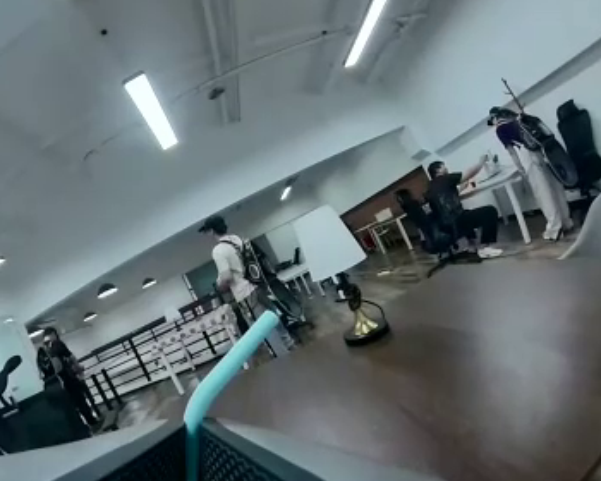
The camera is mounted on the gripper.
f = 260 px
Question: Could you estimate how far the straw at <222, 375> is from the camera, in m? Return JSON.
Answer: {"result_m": 0.10}

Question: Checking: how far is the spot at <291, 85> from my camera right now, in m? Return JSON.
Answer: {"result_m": 4.16}

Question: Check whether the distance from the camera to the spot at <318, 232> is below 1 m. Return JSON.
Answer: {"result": true}

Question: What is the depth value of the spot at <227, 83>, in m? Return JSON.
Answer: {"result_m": 3.26}

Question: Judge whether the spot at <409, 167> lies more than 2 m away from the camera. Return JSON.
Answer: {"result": true}

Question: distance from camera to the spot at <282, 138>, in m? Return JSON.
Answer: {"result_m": 4.36}

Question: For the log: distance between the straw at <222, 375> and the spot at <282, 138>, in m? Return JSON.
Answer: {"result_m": 4.61}

